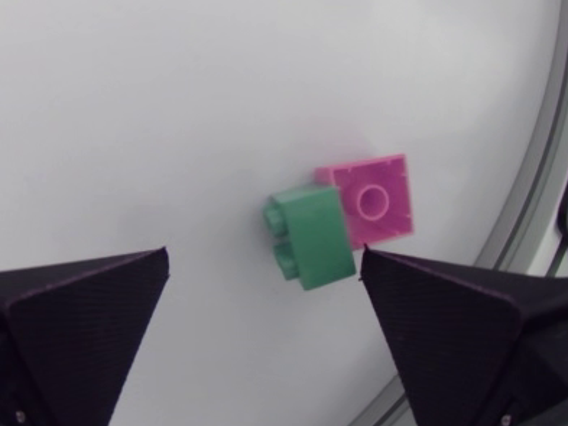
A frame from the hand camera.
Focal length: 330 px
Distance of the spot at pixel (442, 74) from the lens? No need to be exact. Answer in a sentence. In this image, the depth of the spot at pixel (442, 74) is roughly 14cm.
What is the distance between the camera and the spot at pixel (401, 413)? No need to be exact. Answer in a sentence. The camera depth at the spot at pixel (401, 413) is 14cm.
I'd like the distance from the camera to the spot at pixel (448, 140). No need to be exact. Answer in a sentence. The distance between the camera and the spot at pixel (448, 140) comes out to 14cm.
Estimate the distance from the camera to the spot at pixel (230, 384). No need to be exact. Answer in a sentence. The image puts the spot at pixel (230, 384) at a depth of 14cm.
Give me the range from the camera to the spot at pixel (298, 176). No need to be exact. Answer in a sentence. Seen from the camera, the spot at pixel (298, 176) lies at a depth of 13cm.
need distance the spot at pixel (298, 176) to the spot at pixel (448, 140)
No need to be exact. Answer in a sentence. Between the spot at pixel (298, 176) and the spot at pixel (448, 140), the distance is 8cm.
